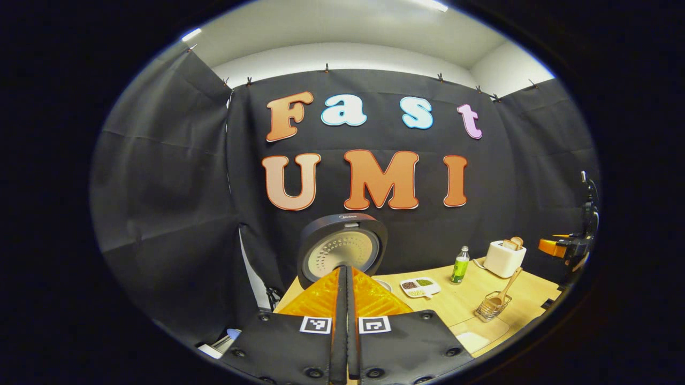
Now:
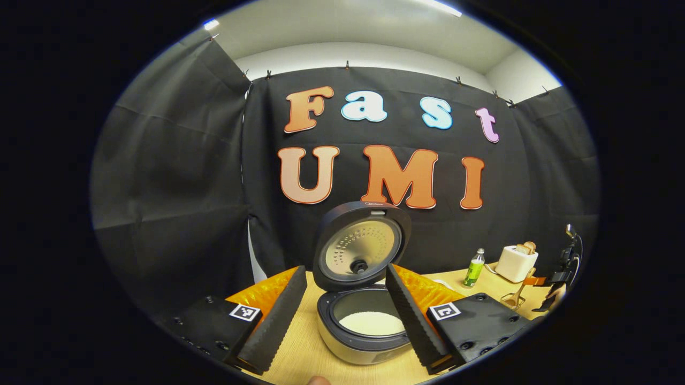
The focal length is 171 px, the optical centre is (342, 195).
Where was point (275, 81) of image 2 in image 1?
[256, 87]
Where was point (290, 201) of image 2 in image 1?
[277, 208]
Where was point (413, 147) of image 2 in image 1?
[394, 150]
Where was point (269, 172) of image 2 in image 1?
[255, 180]
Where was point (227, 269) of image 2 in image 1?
[224, 276]
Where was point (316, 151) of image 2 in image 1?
[298, 158]
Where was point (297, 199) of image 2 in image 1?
[284, 206]
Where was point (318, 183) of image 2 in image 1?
[302, 190]
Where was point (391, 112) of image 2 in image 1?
[371, 114]
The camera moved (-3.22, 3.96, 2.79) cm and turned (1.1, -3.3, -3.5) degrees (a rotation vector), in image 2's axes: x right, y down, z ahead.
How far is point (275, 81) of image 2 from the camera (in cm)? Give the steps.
In image 1: (256, 87)
Lens distortion: too large to triangulate
Depth by eye ~ 82.0 cm
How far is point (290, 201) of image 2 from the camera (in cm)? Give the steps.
In image 1: (277, 208)
Lens distortion: small
Without the rotation = (277, 208) rotated by (-1.1, 3.3, 3.5) degrees = (287, 207)
Parallax in y = 207 - 201 = 6 px, too small to triangulate
Depth by eye ~ 84.4 cm
